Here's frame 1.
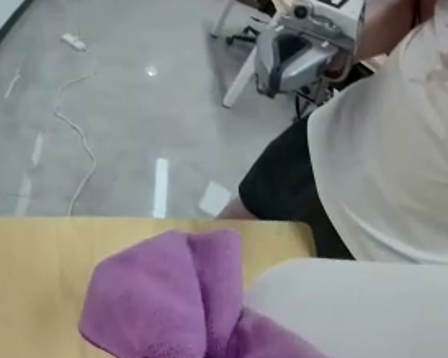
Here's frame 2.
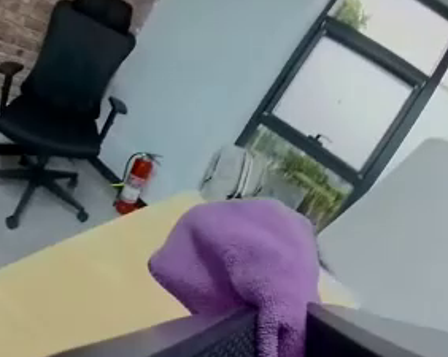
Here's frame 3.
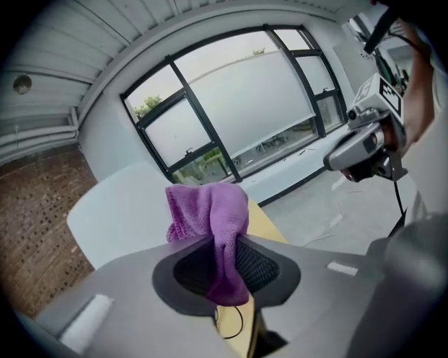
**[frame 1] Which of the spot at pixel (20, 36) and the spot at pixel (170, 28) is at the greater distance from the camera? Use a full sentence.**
Given the spot at pixel (20, 36) and the spot at pixel (170, 28), the farther one from the lens is the spot at pixel (170, 28).

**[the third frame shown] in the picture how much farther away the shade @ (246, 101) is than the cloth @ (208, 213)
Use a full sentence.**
From the viewpoint, the shade @ (246, 101) is farther than the cloth @ (208, 213) by approximately 1.20 metres.

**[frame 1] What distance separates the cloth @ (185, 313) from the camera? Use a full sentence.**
From the lens, the cloth @ (185, 313) is about 0.09 metres away.

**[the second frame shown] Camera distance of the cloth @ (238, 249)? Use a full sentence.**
The distance from the camera to the cloth @ (238, 249) comes out to 0.11 metres.

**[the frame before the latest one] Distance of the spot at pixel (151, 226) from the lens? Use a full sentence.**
The distance between the lens and the spot at pixel (151, 226) is 0.48 metres.

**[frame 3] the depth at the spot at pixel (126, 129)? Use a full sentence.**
In camera coordinates, the spot at pixel (126, 129) has a depth of 1.06 metres.

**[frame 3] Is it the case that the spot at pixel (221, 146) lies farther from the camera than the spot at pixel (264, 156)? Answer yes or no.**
no

